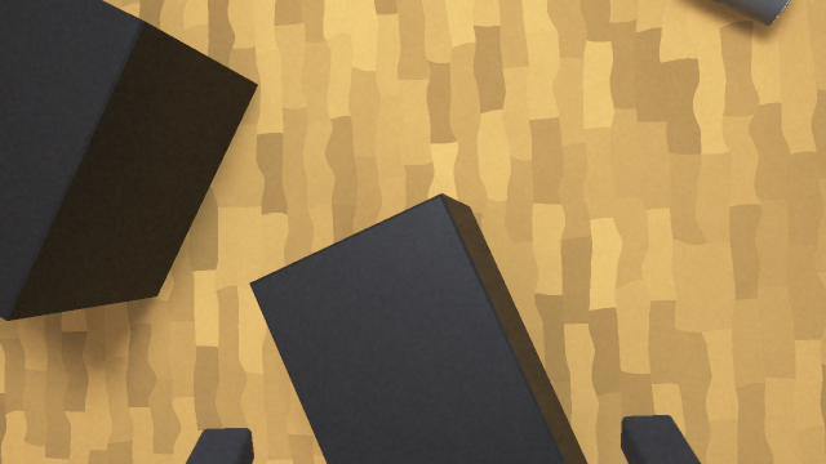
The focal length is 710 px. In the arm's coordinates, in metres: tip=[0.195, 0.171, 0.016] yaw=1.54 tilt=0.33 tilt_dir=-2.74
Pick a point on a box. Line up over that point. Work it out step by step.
Box: pixel (414, 348)
Where the gripper would land: (462, 380)
Gap right in the picture ~ -0.012 m
Gap up in the picture ~ 0.008 m
Picture right, in the arm's axes = (cos(yaw), sin(yaw)) = (cos(1.54), sin(1.54)) = (0.031, 1.000)
Picture up, in the arm's axes = (-sin(yaw), cos(yaw)) = (-1.000, 0.031)
Move = gap right * picture right + gap up * picture up = -0.012 * (0.031, 1.000) + 0.008 * (-1.000, 0.031) = (-0.008, -0.012) m
Target = tip + move = (0.195, 0.171) + (-0.008, -0.012) = (0.187, 0.159) m
Length of the move = sqrt((-0.008)**2 + (-0.012)**2) = 0.014 m
Lined up before moving (within 0.02 m)? 0.014 < 0.02, so yes
